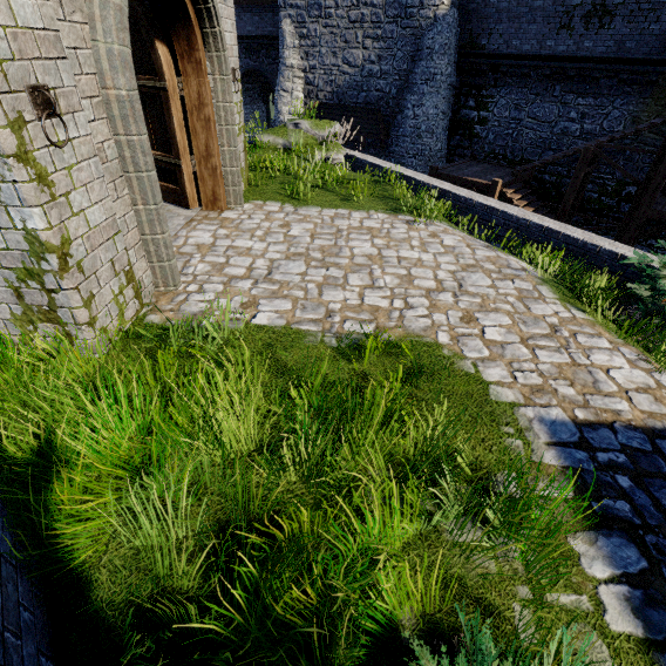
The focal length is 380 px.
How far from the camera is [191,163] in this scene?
6968 millimetres

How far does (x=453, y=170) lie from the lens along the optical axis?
17273 mm

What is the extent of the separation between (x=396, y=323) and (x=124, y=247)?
322 cm

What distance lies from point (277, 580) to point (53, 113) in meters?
3.73

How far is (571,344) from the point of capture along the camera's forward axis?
4.38 meters

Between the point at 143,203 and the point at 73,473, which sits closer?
the point at 73,473

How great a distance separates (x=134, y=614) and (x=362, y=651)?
1315 millimetres

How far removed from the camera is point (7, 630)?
1.76 meters

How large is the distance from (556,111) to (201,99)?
58.5 feet

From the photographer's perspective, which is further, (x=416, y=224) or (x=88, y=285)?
(x=416, y=224)

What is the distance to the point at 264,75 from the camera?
1054 inches

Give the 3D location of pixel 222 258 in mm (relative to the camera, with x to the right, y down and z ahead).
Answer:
(-1711, -1156, 5798)

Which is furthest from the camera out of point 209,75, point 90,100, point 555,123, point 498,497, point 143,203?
point 555,123

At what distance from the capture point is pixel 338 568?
2.38 m

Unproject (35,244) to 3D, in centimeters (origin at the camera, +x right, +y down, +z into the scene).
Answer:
(-246, -74, 310)

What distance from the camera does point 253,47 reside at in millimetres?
26068

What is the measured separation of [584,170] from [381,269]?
14052mm

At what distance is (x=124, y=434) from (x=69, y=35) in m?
3.38

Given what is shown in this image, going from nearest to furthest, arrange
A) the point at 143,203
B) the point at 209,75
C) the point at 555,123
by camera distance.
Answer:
the point at 143,203, the point at 209,75, the point at 555,123

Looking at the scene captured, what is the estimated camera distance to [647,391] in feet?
12.4

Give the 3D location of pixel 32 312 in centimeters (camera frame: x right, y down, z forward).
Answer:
(-283, -20, 353)

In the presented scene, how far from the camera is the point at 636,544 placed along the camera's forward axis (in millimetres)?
2577

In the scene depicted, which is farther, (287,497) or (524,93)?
(524,93)
